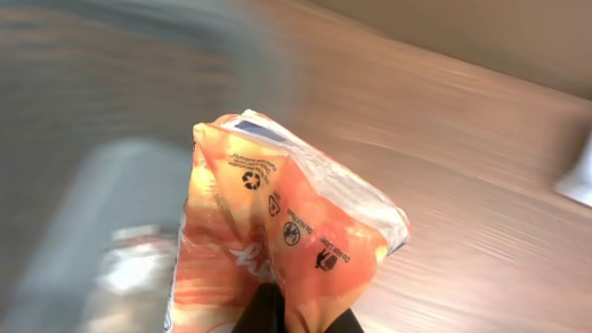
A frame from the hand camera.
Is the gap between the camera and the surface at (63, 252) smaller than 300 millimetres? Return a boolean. False
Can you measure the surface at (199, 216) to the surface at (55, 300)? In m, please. 0.459 metres.
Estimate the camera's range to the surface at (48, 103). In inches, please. 21.6 inches.
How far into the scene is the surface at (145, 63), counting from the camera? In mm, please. 567 millimetres.
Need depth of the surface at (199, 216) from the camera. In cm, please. 10.0 centimetres.
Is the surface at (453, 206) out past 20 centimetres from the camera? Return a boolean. True
